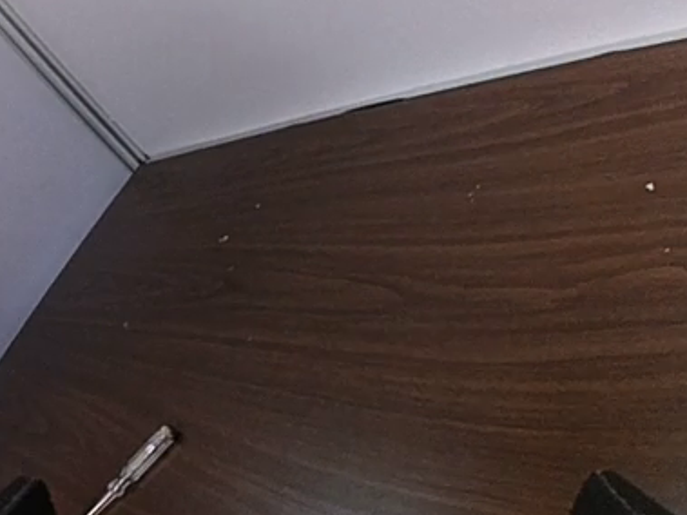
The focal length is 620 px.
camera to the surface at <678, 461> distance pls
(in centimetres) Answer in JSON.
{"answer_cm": 25.1}
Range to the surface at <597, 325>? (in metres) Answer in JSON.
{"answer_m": 0.327}
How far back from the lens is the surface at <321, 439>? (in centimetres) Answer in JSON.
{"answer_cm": 38.3}
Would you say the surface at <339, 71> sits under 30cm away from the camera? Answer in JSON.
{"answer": false}
